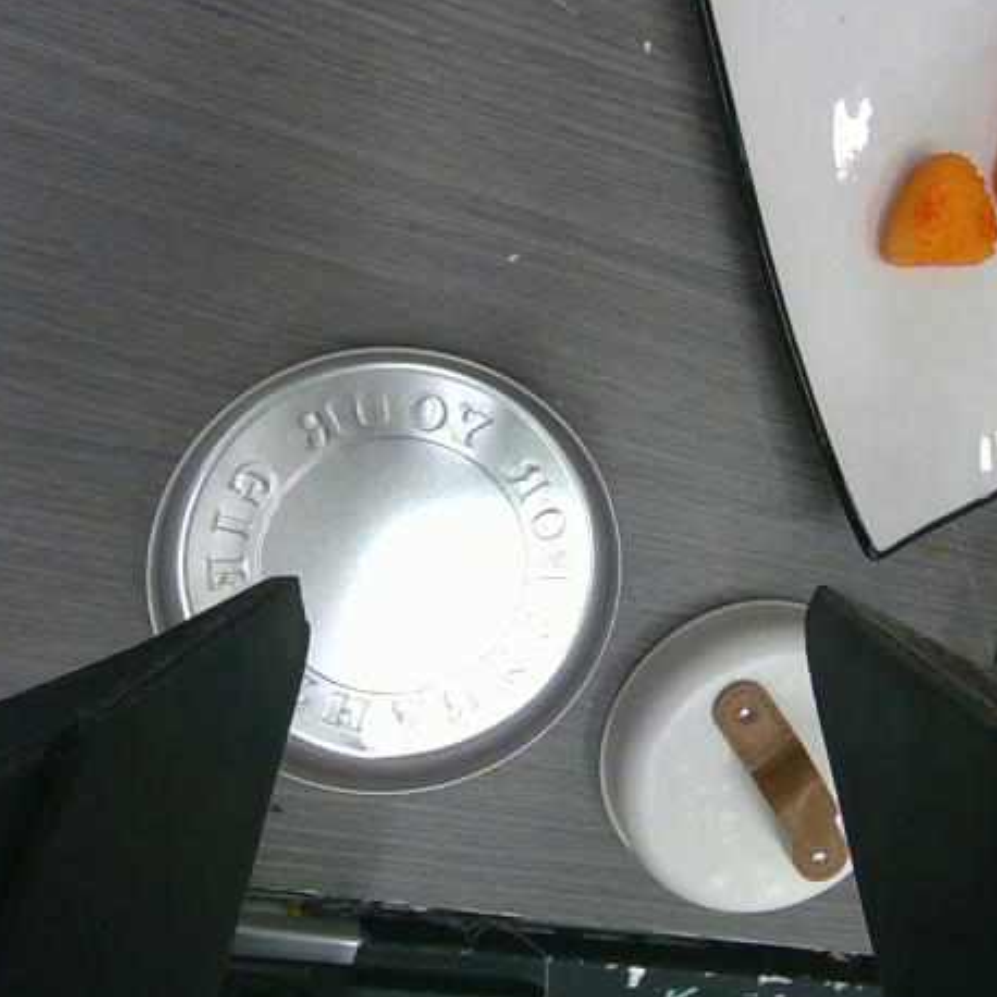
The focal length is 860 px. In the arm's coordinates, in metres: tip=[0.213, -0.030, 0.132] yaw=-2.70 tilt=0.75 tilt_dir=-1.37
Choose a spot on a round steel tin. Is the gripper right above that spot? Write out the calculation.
Round steel tin: at (438, 510)
Going straight down, the gripper lands at: (472, 494)
Offset right in the image ≈ -0.010 m
Offset up in the image ≈ -0.005 m
Image right, in the arm's axes = (cos(yaw), sin(yaw)) = (cos(-2.70), sin(-2.70)) = (-0.904, -0.427)
Image up, in the arm's axes = (-sin(yaw), cos(yaw)) = (0.427, -0.904)
Move = offset right · image right + offset up · image up = -0.010 · (-0.904, -0.427) + (-0.005) · (0.427, -0.904) = (0.007, 0.009) m
Target = tip + move = (0.213, -0.030) + (0.007, 0.009) = (0.220, -0.021) m
Length of the move = √(0.007² + 0.009²) = 0.011 m
Lined up (within 0.02 m)? 0.011 < 0.02, so yes
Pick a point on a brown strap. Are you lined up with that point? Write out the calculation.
Brown strap: at (756, 732)
Going straight down, the gripper lands at: (472, 494)
Offset right in the image ≈ 0.087 m
Offset up in the image ≈ -0.074 m
Image right, in the arm's axes = (cos(yaw), sin(yaw)) = (cos(-2.70), sin(-2.70)) = (-0.904, -0.427)
Image up, in the arm's axes = (-sin(yaw), cos(yaw)) = (0.427, -0.904)
Move = offset right · image right + offset up · image up = 0.087 · (-0.904, -0.427) + (-0.074) · (0.427, -0.904) = (-0.110, 0.030) m
Target = tip + move = (0.213, -0.030) + (-0.110, 0.030) = (0.103, 0.000) m
Length of the move = √((-0.110)² + 0.030²) = 0.114 m
Lined up (within 0.02 m)? 0.114 ≥ 0.02, so no
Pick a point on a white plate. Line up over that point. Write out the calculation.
White plate: at (965, 379)
Going straight down, the gripper lands at: (472, 494)
Offset right in the image ≈ 0.159 m
Offset up in the image ≈ 0.038 m
Image right, in the arm's axes = (cos(yaw), sin(yaw)) = (cos(-2.70), sin(-2.70)) = (-0.904, -0.427)
Image up, in the arm's axes = (-sin(yaw), cos(yaw)) = (0.427, -0.904)
Move = offset right · image right + offset up · image up = 0.159 · (-0.904, -0.427) + 0.038 · (0.427, -0.904) = (-0.128, -0.102) m
Target = tip + move = (0.213, -0.030) + (-0.128, -0.102) = (0.085, -0.132) m
Length of the move = √((-0.128)² + (-0.102)²) = 0.164 m
Already lined up (within 0.02 m)? 0.164 ≥ 0.02, so no
